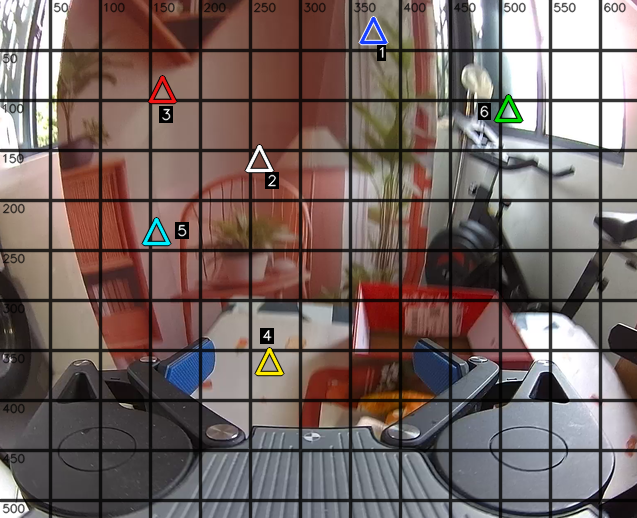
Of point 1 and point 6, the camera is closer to point 1.
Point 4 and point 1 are 1.026 metres apart.
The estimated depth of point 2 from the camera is 0.842 metres.
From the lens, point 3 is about 0.654 metres away.
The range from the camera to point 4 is 0.599 metres.
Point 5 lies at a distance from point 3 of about 0.402 metres.
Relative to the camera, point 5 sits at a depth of 0.795 metres.
